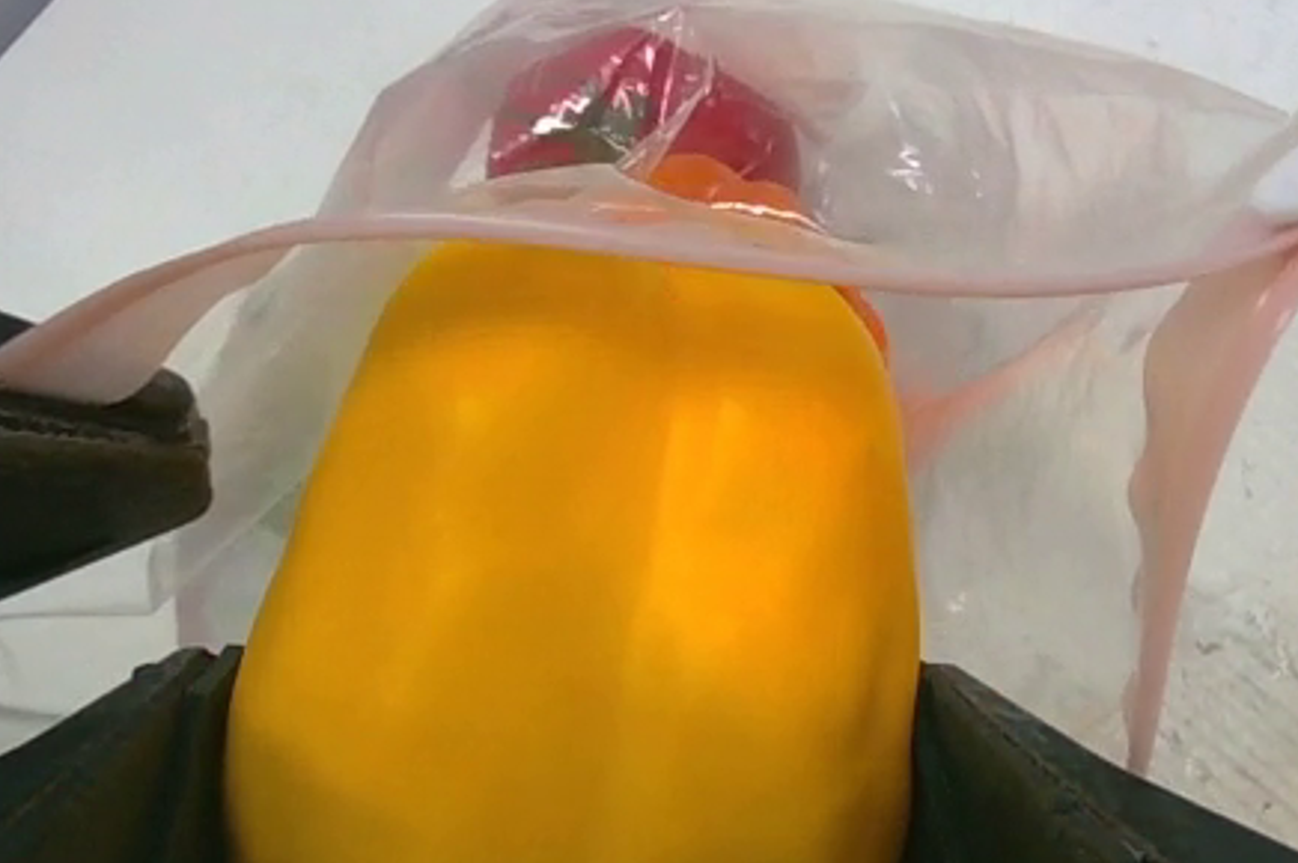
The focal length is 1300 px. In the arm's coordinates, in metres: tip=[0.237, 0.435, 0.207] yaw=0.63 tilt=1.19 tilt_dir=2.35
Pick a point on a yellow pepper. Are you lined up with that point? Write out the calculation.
Yellow pepper: pixel (576, 694)
Going straight down, the gripper lands at: (563, 680)
Gap right in the image ≈ 0.013 m
Gap up in the image ≈ -0.007 m
Image right, in the arm's axes = (cos(yaw), sin(yaw)) = (cos(0.63), sin(0.63)) = (0.808, 0.589)
Image up, in the arm's axes = (-sin(yaw), cos(yaw)) = (-0.589, 0.808)
Move = gap right * image right + gap up * image up = 0.013 * (0.808, 0.589) + (-0.007) * (-0.589, 0.808) = (0.015, 0.002) m
New position = tip + move = (0.237, 0.435) + (0.015, 0.002) = (0.252, 0.437) m
Length of the move = sqrt(0.015^2 + 0.002^2) = 0.015 m
Lined up (within 0.02 m)? 0.015 < 0.02, so yes
